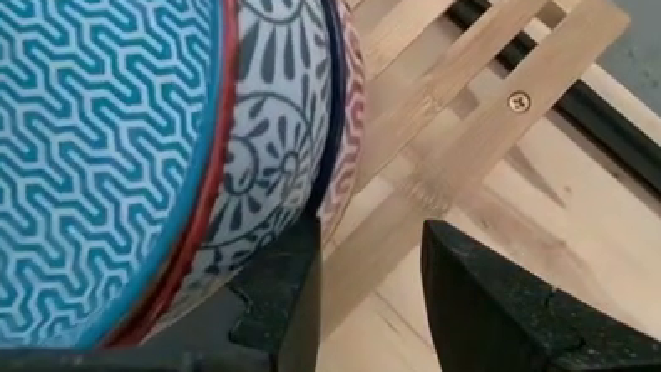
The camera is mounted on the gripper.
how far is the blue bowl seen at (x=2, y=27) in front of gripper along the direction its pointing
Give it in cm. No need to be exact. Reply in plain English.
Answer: Projected onto the approach axis, the distance from the fingertips to the blue bowl seen at (x=2, y=27) comes to 2 centimeters.
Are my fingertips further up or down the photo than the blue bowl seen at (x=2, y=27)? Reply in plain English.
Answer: The fingertips are further down in the photo.
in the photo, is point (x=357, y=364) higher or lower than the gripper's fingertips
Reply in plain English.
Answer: In the photo, point (x=357, y=364) appears lower than the gripper's fingertips.
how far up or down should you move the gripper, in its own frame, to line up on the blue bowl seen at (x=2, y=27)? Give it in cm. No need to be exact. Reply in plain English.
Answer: The TCP, moving up or down in the gripper's own frame to center on the blue bowl seen at (x=2, y=27), needs to go 4 centimeters up.
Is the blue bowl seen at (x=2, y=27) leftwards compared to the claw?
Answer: Yes.
